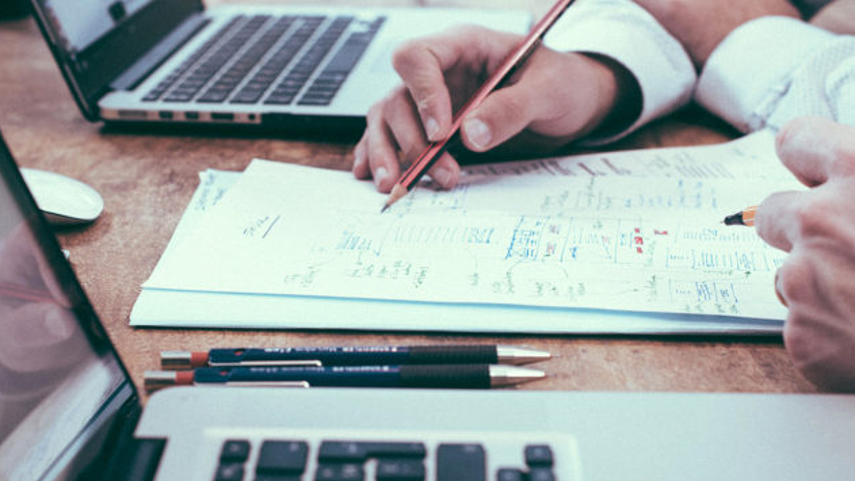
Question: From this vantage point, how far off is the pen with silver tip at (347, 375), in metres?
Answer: 0.342 metres

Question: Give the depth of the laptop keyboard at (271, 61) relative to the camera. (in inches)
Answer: 23.3 inches

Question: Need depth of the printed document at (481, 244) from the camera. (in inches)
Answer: 16.2 inches

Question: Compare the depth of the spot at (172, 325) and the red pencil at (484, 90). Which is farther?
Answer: the red pencil at (484, 90)

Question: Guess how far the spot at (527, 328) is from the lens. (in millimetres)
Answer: 371 millimetres

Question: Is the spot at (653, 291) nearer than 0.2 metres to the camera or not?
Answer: no

